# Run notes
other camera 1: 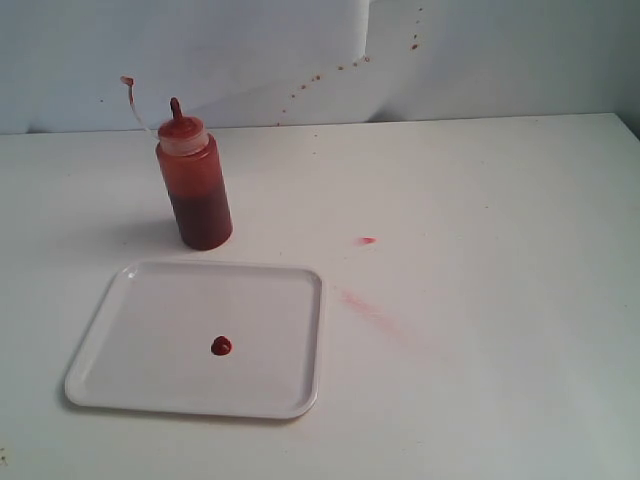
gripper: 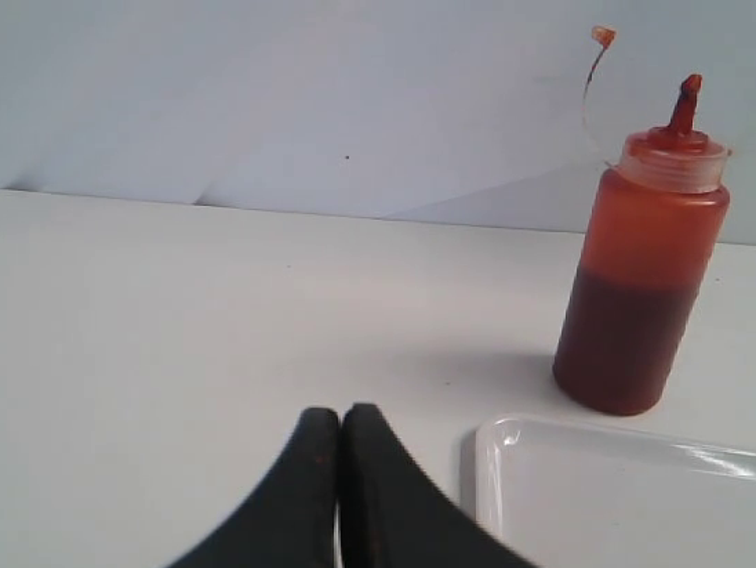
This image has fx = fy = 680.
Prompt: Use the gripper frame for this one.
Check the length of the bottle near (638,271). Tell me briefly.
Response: Physically, the bottle near (638,271) is about 19.3cm in length.

